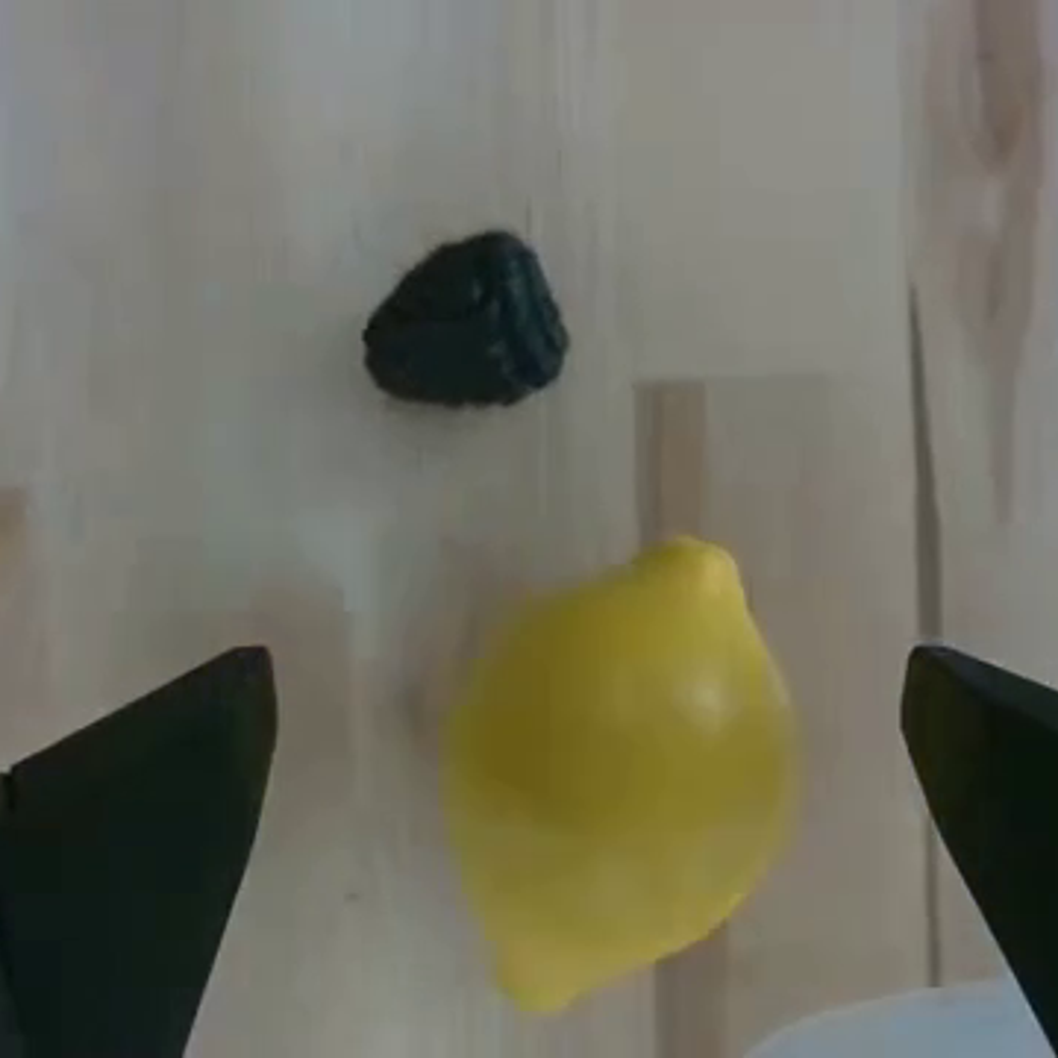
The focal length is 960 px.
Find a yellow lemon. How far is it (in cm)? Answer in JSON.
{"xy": [621, 724], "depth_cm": 10.7}
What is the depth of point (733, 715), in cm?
10.9
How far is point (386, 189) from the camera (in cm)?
14.2
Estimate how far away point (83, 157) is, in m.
0.14
